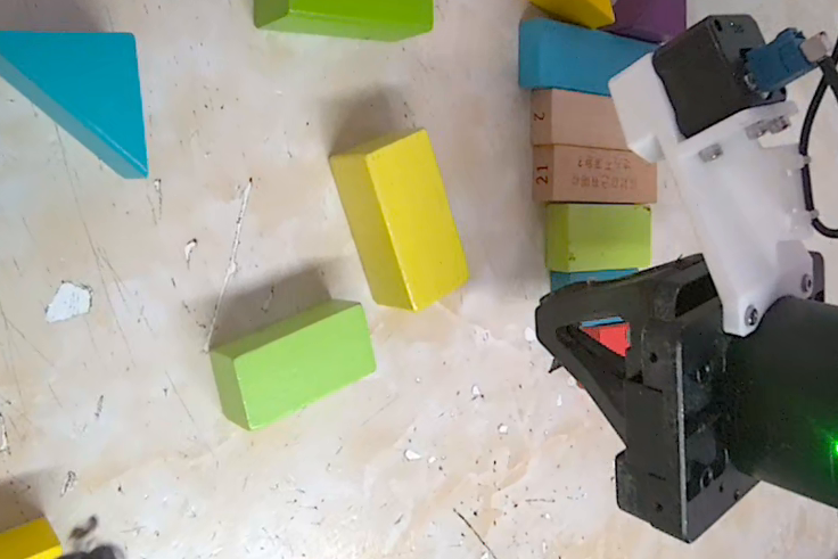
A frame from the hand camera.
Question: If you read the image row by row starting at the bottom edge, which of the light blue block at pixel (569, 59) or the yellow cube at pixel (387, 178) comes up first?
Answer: the yellow cube

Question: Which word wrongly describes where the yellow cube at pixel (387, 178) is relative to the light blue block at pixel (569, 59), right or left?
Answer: right

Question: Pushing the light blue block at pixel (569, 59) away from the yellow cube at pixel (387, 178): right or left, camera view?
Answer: right

